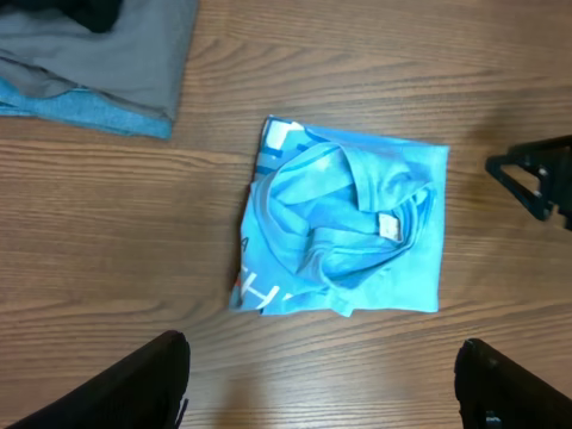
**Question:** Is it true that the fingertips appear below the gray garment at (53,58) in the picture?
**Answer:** Yep

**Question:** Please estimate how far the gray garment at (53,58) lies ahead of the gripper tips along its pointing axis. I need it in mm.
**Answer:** 278

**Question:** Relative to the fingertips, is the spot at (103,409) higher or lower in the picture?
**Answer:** Lower

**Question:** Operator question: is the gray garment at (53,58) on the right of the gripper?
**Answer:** Nope

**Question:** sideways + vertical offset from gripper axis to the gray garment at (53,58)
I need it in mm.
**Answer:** 231 to the left and 49 up

